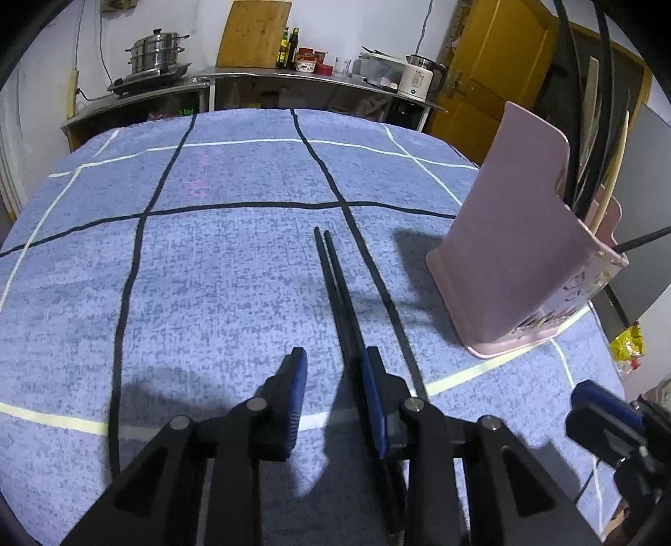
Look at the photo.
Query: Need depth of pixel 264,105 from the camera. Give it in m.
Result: 1.073
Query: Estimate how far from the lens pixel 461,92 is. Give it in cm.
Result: 97.6
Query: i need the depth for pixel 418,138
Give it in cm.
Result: 41.6
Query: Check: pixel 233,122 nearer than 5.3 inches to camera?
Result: no
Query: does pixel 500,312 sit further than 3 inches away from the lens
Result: yes
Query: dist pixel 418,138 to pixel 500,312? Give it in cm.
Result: 42.2
